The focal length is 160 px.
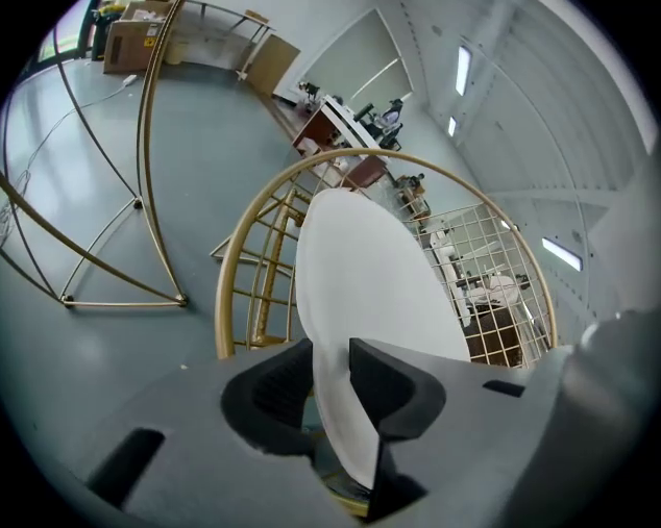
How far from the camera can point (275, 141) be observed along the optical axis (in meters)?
0.98

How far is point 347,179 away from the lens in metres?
1.01

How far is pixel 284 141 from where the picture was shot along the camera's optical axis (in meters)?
1.04

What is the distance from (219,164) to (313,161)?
28.51 inches

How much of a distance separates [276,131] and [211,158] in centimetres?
74.5

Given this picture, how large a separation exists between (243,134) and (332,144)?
0.80 metres

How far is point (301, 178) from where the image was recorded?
1.06 m

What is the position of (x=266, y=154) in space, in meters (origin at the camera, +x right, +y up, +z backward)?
(-0.406, 0.697, -0.843)

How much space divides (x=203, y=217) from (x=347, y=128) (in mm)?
997

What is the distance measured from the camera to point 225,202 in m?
0.56

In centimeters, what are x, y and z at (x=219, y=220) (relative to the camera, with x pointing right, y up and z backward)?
(-42.5, 16.8, -51.9)

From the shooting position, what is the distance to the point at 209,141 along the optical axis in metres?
0.58

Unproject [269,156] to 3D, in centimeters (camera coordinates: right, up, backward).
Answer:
(-38.9, 68.9, -85.8)

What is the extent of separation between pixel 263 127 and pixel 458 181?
1363mm

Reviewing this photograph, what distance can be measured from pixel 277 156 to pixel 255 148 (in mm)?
162

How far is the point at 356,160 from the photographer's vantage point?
98.4cm

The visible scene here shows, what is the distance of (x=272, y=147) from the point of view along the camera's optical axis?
91.7cm

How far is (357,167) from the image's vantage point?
92.0 centimetres
